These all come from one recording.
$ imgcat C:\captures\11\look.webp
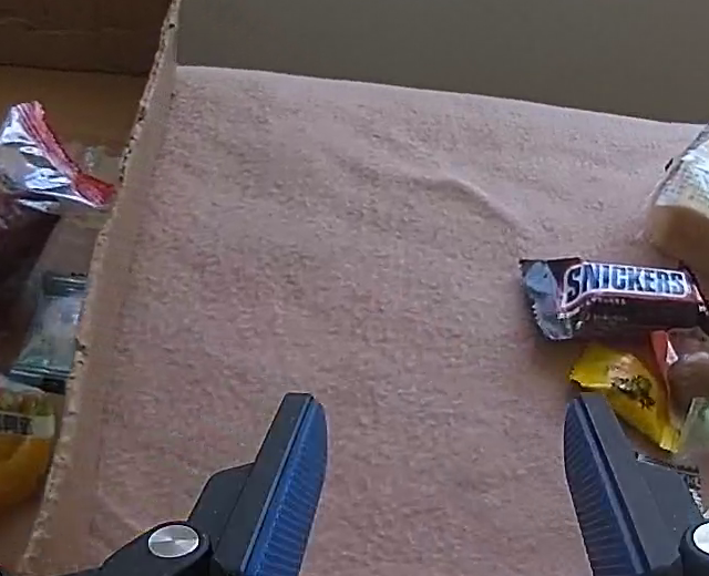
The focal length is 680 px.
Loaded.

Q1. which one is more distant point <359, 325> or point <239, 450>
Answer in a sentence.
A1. Point <359, 325> lies farther out.

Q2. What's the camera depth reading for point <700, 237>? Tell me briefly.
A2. About 257 mm from the camera.

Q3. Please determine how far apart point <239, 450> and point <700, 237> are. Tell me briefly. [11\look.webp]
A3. ~201 mm

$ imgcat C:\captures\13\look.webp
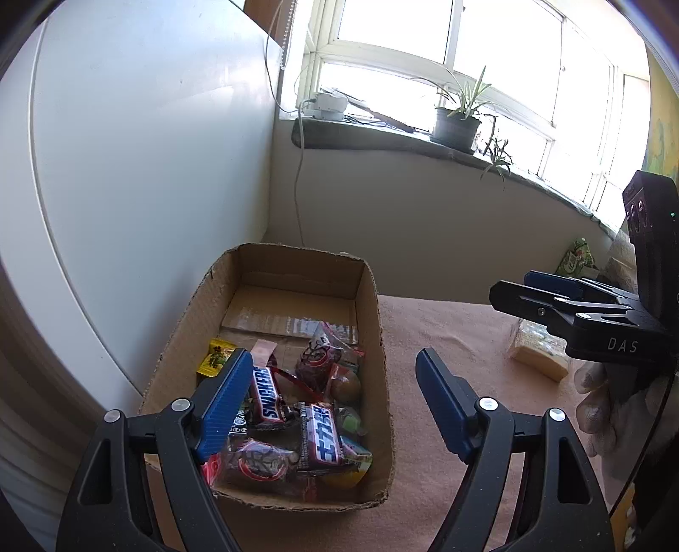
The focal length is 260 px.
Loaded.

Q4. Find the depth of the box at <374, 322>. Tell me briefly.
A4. Estimated at 240 mm.

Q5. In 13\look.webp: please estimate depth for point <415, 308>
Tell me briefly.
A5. 337 mm from the camera.

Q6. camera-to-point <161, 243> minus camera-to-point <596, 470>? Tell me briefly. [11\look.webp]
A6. Roughly 146 mm farther from the camera.

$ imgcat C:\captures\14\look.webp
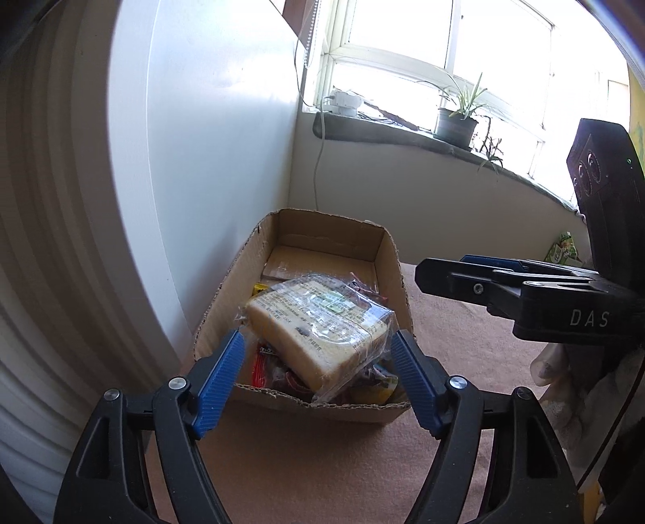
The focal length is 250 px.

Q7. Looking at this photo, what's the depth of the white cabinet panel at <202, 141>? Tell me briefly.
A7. About 185 mm from the camera.

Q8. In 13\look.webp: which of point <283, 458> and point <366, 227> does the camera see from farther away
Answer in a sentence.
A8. Point <366, 227> is deeper.

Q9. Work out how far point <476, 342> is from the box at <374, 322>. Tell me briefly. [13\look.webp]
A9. Looks like 168 mm.

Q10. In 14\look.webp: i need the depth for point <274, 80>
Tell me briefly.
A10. Somewhere near 332 mm.

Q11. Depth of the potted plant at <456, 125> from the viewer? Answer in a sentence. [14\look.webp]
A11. It's 588 mm away.

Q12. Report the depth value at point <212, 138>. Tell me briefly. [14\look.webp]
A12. Somewhere near 201 mm.

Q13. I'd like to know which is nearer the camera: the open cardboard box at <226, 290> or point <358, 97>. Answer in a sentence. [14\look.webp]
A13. The open cardboard box at <226, 290> is closer.

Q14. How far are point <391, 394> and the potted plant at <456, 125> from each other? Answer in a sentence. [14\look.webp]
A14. It comes to 774 mm.

